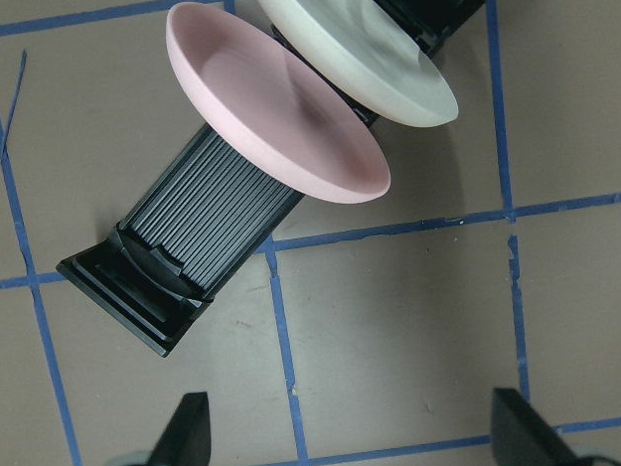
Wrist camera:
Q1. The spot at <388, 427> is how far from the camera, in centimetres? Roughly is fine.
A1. About 48 cm

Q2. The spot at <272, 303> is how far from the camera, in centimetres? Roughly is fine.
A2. About 46 cm

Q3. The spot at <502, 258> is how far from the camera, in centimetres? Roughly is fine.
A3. About 46 cm

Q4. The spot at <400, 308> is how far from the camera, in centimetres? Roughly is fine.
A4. About 46 cm

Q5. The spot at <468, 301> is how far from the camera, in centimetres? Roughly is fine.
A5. About 46 cm

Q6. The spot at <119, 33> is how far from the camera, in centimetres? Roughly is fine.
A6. About 43 cm

